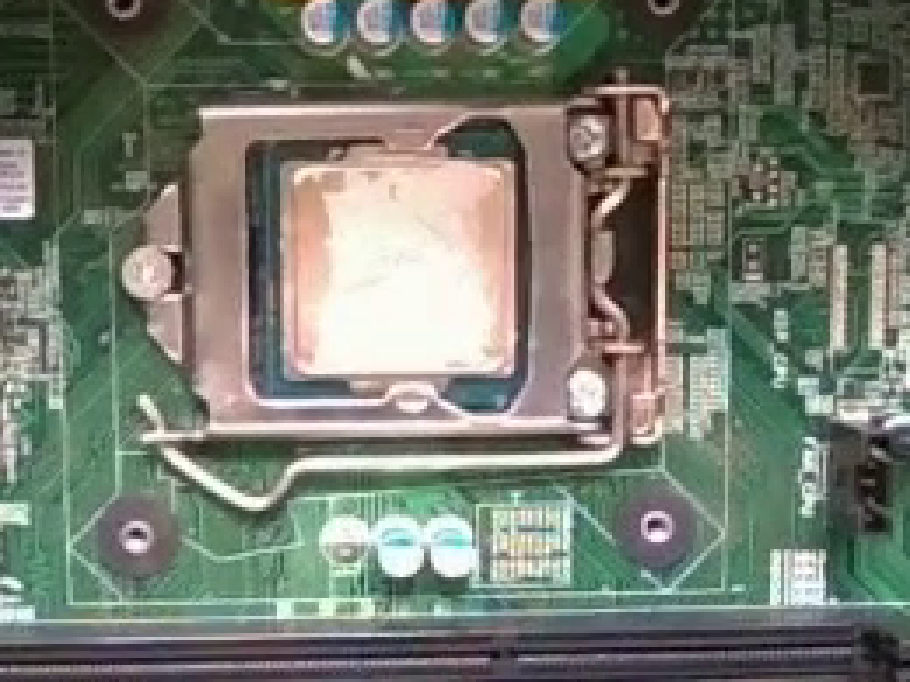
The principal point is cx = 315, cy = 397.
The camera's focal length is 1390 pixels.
**In the camera's frame, with x right, y down, z forward, what is the (x, y, z) position of the CPU socket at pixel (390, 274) in cm?**
1.0, -1.7, 19.2

